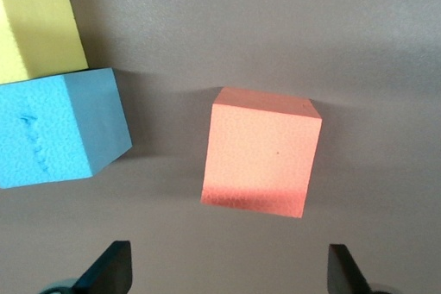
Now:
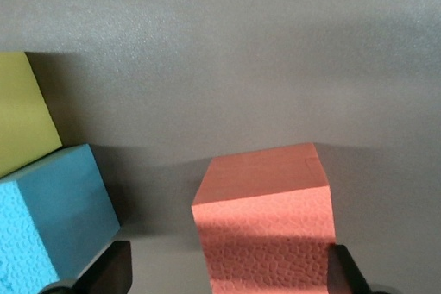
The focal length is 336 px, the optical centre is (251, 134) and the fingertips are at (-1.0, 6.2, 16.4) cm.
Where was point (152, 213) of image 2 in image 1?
[161, 134]
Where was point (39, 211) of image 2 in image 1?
[77, 105]
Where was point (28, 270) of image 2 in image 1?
[63, 155]
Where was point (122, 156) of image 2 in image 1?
[139, 81]
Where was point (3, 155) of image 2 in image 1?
[47, 60]
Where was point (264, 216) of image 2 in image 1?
[265, 129]
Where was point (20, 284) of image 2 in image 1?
[55, 168]
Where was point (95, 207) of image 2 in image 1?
[115, 120]
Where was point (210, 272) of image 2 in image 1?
[208, 163]
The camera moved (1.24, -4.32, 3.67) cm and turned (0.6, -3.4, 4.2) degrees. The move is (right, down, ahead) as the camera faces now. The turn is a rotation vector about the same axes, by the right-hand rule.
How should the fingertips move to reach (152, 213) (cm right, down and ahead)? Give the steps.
Match in image 1: (161, 134)
Lens distortion: small
With the camera's turn undone = (161, 134) rotated by (-0.6, 3.4, -4.2) degrees = (182, 143)
Shift in y = 143 - 213 = -70 px
Pixels from centre = 143 - 134 = 9 px
Depth = (focal length * move down - pixels from centre * move ahead) / shift = (336 * (-4.32) - 9 * 3.67) / (-70) = (-1451.52 - 33.03) / (-70) = -1484.55 / (-70) = 21.2 cm
Right of the camera = (x - centre x) * depth / focal length = (152 - 251) * 21.2 / 336 = -6.2 cm
Down from the camera = (y - centre y) * depth / focal length = (213 - 134) * 21.2 / 336 = 5.0 cm
Offset = (right, down, depth) - fingertips = (-6.2, 5.0, 21.2) - (-1.0, 6.2, 16.4) = (-5.2, -1.2, 4.8) cm
Between the fingers? no
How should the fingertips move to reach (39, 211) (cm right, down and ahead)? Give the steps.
Match in image 1: (77, 105)
Lens distortion: small
With the camera's turn undone = (77, 105) rotated by (-0.6, 3.4, -4.2) degrees = (100, 121)
Shift in y = 121 - 211 = -90 px
Pixels from centre = 121 - 134 = -13 px
Depth = (focal length * move down - pixels from centre * move ahead) / shift = (336 * (-4.32) - (-13) * 3.67) / (-90) = (-1451.52 - (-47.71)) / (-90) = -1403.81 / (-90) = 15.6 cm
Right of the camera: about -10.0 cm
Down from the camera: about 3.6 cm
Offset = (right, down, depth) - fingertips = (-10.0, 3.6, 15.6) - (-1.0, 6.2, 16.4) = (-9.0, -2.6, -0.8) cm
Between the fingers? no
